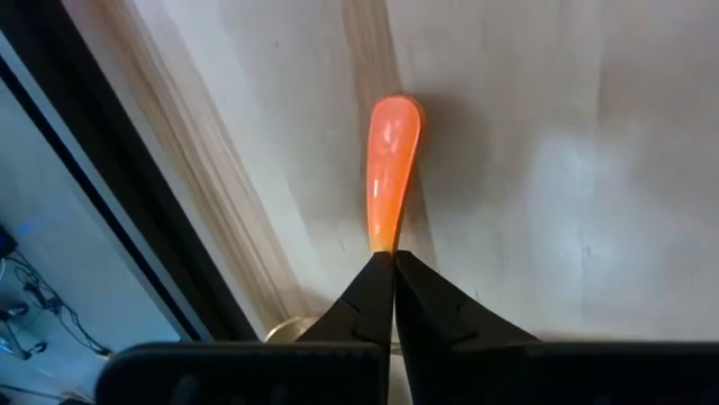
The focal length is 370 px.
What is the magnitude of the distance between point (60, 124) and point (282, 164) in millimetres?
68

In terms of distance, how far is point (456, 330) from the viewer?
6.1cm

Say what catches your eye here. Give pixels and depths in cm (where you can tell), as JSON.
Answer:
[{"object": "bowl", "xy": [294, 329]}, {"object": "black frame rail", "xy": [136, 226], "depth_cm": 12.6}]

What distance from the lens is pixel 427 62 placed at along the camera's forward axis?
8.0 centimetres

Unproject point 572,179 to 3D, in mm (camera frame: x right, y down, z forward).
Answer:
(49, -6, 84)

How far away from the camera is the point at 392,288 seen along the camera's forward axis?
0.08 meters

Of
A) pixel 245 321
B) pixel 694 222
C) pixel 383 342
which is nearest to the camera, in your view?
pixel 383 342

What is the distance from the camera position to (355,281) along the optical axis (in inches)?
3.25

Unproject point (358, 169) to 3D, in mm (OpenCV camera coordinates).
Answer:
(-1, -10, 99)

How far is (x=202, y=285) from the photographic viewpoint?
0.15 meters

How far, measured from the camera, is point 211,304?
0.15 meters

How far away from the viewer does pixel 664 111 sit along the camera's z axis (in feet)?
0.23

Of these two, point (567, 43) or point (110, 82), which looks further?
point (110, 82)

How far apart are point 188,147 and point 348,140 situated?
53 mm

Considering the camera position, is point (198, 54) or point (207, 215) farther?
point (207, 215)

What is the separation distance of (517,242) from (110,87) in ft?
0.41

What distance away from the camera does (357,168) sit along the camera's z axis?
0.325 feet

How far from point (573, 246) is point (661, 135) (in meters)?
0.03
